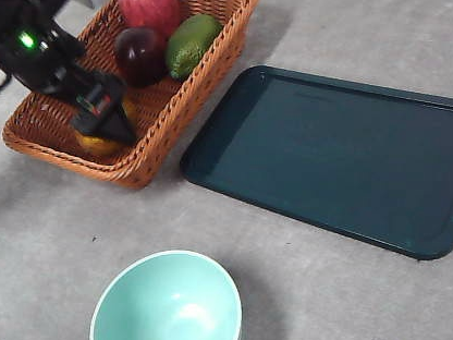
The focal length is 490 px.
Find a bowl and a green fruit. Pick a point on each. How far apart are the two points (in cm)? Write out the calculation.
Bowl: at (166, 318), depth ≈ 42.2 cm
Green fruit: at (191, 40), depth ≈ 52.0 cm
Gap in the image plane ≈ 27.9 cm
Depth gap = 52.0 - 42.2 = 9.8 cm
Total distance = √(gap in the image plane² + depth gap²) = √(27.9² + 9.8²) = 29.6 cm
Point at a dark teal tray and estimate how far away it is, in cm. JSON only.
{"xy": [381, 166], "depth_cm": 43.6}
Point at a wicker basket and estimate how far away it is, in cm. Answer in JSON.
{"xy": [38, 130], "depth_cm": 56.0}
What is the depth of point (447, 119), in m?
0.439
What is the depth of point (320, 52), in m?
0.535
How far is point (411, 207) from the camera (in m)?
0.406
